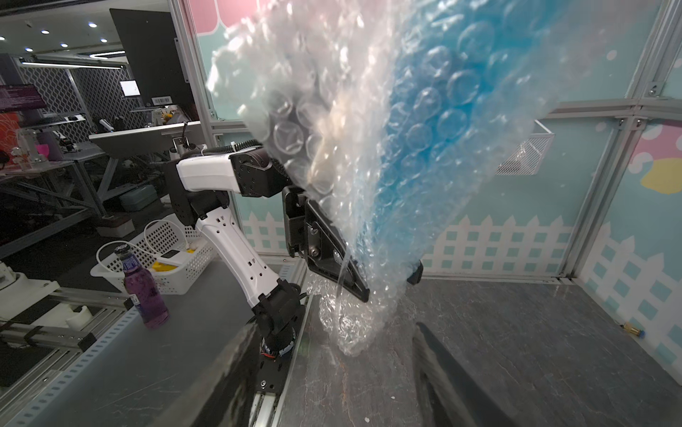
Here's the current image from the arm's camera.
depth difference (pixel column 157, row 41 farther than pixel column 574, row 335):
0.142 metres
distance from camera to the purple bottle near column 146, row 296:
0.580 metres
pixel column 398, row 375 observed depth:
0.471 metres
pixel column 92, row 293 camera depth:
0.708 metres
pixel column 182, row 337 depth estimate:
0.574 metres
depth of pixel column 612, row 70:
0.504 metres
